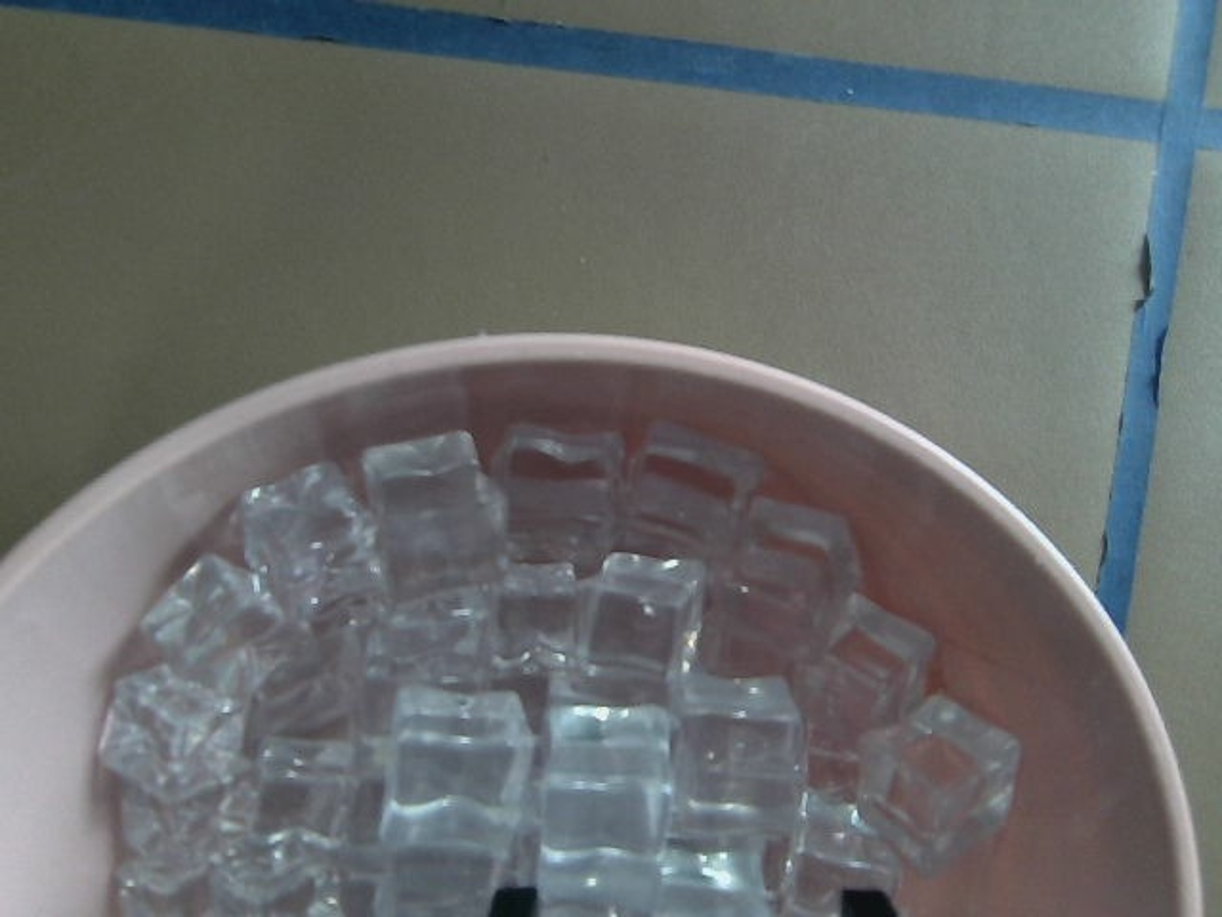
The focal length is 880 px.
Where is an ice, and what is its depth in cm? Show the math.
Pixel: (936, 788)
Edges: (870, 824), (1004, 732)
Span in the image = sqrt((1004 - 870)^2 + (824 - 732)^2) = 163 px
Physical span: about 3.1 cm
Distance from the camera = focal length * physical span / span in the image = 880 * 3.1 / 163 = 16.7 cm
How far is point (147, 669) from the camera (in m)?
0.162
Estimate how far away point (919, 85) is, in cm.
21.7
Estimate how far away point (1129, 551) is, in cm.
23.7
